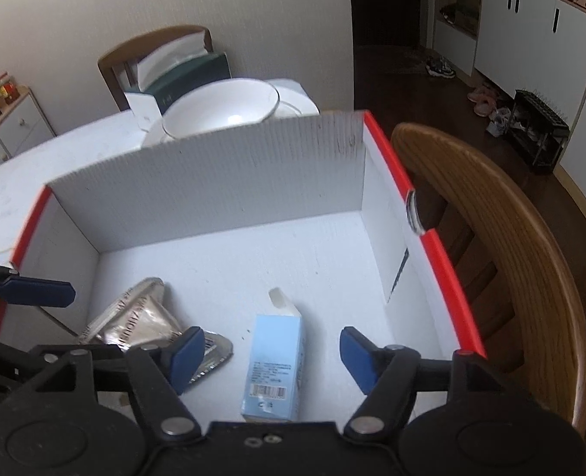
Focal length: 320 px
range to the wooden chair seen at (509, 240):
27.0 centimetres.
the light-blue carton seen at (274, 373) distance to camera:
18.4 centimetres.
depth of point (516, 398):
5.6 centimetres.
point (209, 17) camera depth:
89.6 centimetres.
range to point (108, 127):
48.8 centimetres.
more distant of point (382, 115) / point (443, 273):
Point (382, 115).
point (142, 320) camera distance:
20.3 centimetres.
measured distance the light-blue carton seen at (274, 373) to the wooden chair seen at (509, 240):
25.9 centimetres.
